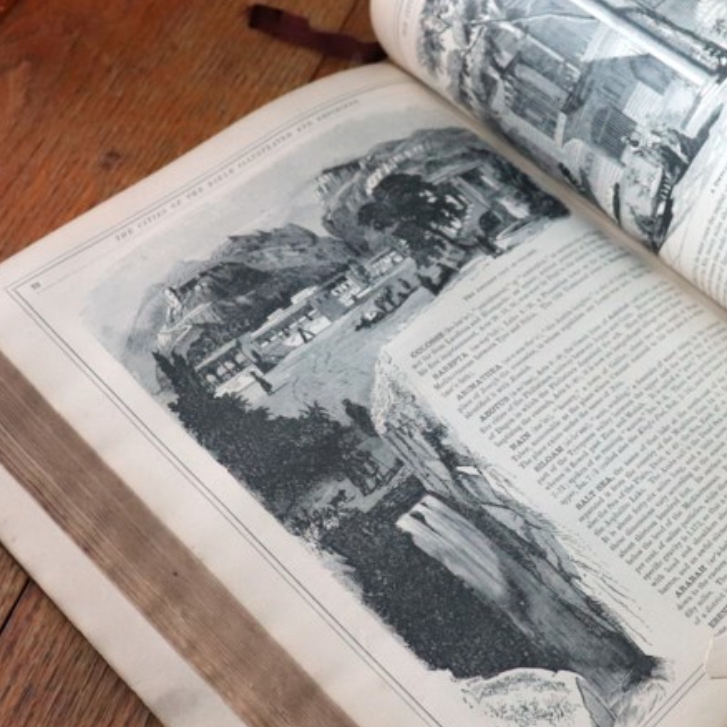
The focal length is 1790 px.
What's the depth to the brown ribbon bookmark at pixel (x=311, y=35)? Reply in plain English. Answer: In camera coordinates, the brown ribbon bookmark at pixel (x=311, y=35) has a depth of 95.2cm.
